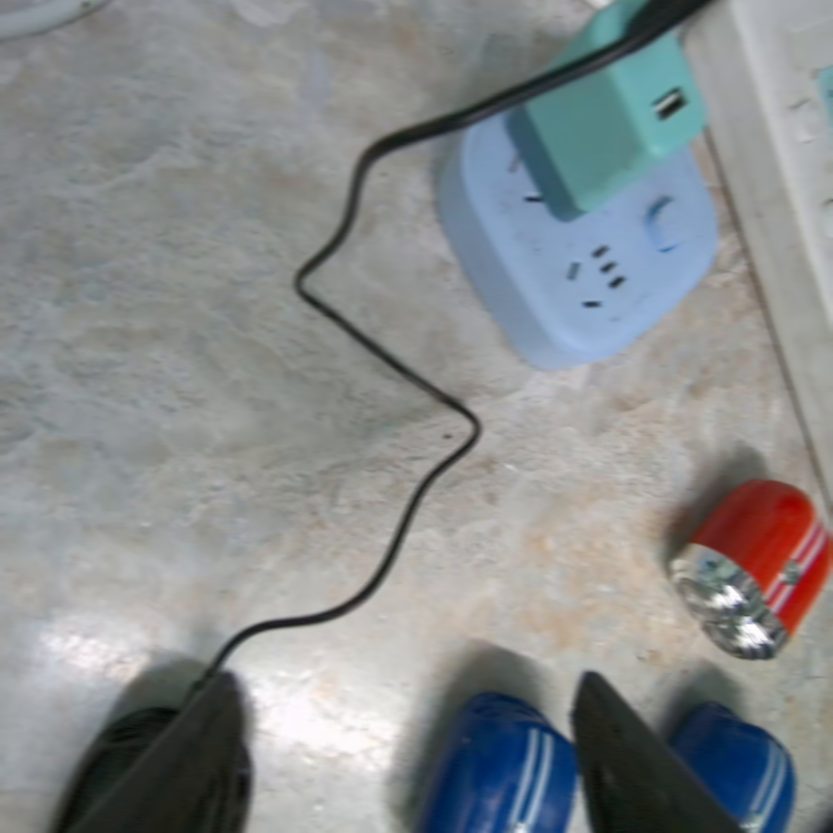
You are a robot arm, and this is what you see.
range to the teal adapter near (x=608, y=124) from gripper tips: 14 centimetres
